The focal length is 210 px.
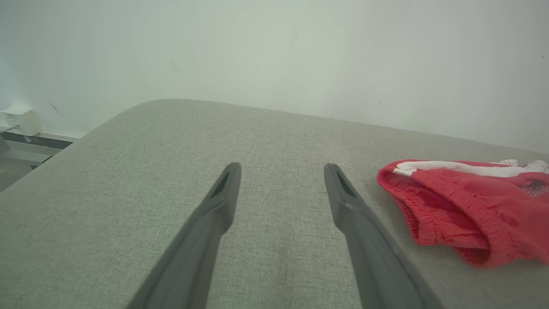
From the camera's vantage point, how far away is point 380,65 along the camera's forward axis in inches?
20.92

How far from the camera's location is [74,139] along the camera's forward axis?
0.74 metres

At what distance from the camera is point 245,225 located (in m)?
0.20

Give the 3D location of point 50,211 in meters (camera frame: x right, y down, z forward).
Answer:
(-0.219, 0.062, 0.190)

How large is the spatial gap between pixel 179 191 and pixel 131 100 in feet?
1.89

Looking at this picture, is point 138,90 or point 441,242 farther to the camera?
point 138,90

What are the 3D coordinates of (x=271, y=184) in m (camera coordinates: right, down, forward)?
(-0.003, 0.041, 0.237)

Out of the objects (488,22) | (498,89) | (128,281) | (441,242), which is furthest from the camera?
(498,89)

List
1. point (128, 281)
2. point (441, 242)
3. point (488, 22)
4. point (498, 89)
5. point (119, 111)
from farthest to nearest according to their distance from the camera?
1. point (119, 111)
2. point (498, 89)
3. point (488, 22)
4. point (441, 242)
5. point (128, 281)

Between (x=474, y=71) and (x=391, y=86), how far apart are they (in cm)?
21.2

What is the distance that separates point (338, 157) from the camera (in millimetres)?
291

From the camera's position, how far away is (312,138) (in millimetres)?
330

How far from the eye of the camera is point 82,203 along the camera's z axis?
20.1 cm

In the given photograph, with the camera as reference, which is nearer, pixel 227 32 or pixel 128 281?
pixel 128 281

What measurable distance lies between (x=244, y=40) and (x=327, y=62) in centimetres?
21.9

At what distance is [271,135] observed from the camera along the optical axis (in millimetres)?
328

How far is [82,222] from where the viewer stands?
0.604ft

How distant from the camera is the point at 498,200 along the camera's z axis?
173mm

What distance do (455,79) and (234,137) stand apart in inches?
23.82

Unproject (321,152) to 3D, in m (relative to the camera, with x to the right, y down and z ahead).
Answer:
(0.067, 0.005, 0.298)

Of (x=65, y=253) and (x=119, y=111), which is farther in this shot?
(x=119, y=111)

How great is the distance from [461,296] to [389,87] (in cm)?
51.6

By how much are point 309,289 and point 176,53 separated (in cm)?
61.4
